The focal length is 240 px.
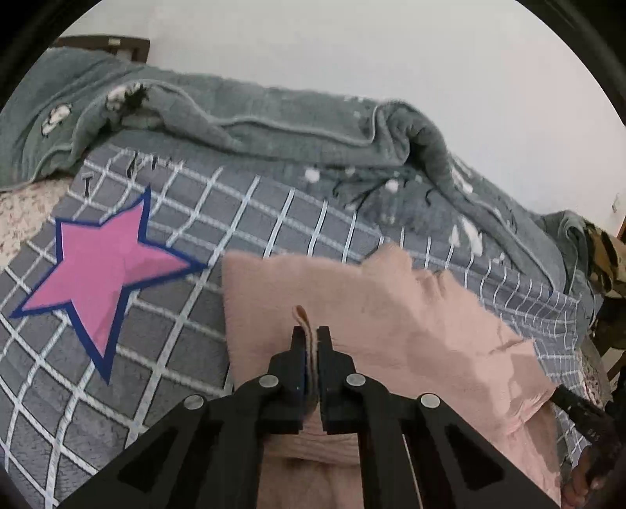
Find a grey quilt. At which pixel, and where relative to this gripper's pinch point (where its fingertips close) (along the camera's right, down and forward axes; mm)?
[274,129], offset (-44, -217, 137)

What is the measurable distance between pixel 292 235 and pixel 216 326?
0.14 m

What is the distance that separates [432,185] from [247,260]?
31.9cm

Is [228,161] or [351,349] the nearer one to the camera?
[351,349]

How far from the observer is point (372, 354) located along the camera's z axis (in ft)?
0.54

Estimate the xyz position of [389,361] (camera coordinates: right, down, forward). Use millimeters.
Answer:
(59, 66, 163)

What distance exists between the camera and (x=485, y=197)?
372 millimetres

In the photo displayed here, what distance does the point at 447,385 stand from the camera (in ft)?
0.52

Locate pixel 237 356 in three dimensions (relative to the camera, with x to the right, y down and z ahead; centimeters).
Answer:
(-4.0, 4.6, 12.4)

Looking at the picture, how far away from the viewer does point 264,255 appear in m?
0.23

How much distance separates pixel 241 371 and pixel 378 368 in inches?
3.71

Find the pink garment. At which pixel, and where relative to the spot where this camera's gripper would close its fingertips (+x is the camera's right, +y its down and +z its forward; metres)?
[391, 313], offset (0.074, 0.002, 0.073)

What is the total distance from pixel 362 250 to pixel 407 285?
71mm

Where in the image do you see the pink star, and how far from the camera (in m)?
(106, 266), 0.140 m

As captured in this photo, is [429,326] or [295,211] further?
[295,211]

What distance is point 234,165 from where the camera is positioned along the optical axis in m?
0.26

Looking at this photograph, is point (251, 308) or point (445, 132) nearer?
point (251, 308)

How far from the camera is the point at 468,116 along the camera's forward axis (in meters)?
0.50

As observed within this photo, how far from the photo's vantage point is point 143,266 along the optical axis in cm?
15.6

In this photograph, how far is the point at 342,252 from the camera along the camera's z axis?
27.6cm
